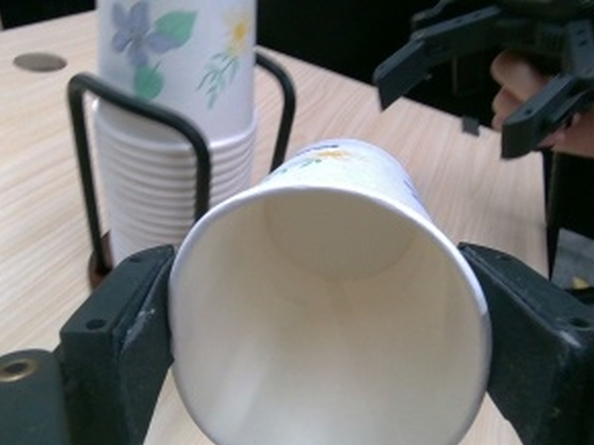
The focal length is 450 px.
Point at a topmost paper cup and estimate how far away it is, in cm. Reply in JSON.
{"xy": [175, 44], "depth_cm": 15.3}
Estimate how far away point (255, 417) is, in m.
0.095
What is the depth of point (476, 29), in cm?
25.0
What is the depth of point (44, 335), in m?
0.226
